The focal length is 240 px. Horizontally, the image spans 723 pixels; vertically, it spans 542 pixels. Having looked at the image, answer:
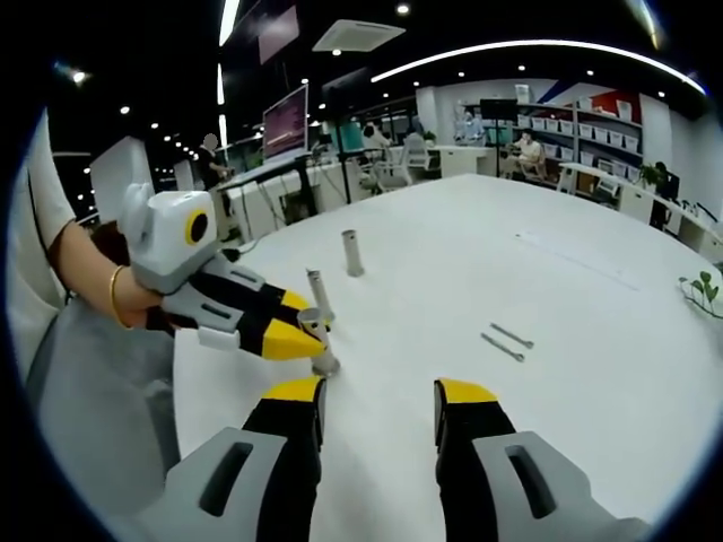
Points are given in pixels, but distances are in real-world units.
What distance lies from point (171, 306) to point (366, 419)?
169mm

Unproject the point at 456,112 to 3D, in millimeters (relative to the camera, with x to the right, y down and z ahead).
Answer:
(2094, -4089, 4682)

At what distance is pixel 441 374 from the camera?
189mm

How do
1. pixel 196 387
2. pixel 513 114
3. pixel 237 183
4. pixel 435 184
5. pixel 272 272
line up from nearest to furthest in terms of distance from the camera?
pixel 196 387 < pixel 272 272 < pixel 237 183 < pixel 435 184 < pixel 513 114

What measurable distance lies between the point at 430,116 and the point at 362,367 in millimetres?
6644

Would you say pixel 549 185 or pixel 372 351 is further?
pixel 549 185

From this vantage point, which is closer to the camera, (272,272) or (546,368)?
(546,368)

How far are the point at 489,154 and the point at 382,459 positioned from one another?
4150 millimetres

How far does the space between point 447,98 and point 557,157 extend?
312.4 cm

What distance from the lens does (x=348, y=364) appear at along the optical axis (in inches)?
8.38

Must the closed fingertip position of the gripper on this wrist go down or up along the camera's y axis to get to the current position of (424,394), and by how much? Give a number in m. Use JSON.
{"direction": "down", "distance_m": 0.034}

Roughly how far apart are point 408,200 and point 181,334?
0.632 metres

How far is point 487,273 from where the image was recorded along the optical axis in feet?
0.999

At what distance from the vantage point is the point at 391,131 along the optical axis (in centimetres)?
524.9

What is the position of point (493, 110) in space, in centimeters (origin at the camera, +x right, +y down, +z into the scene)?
(186.9, -258.7, 271.1)

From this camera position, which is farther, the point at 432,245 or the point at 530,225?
the point at 530,225

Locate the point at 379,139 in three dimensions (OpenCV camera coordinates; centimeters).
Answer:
(10.6, -237.4, 367.5)

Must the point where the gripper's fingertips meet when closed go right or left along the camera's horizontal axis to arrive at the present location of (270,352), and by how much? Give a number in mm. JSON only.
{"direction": "left", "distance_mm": 77}

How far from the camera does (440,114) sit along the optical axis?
5.049 m

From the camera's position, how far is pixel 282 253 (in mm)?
456

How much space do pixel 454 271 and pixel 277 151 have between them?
2.548 feet

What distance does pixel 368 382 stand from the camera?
0.633 ft

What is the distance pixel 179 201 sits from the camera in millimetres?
117

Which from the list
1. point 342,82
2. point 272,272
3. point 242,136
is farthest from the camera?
point 242,136

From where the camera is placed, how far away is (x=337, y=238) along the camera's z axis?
0.479 m

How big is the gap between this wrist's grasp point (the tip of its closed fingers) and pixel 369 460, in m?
0.068

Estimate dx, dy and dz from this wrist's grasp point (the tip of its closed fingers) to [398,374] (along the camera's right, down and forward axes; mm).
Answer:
(18, 24, 71)
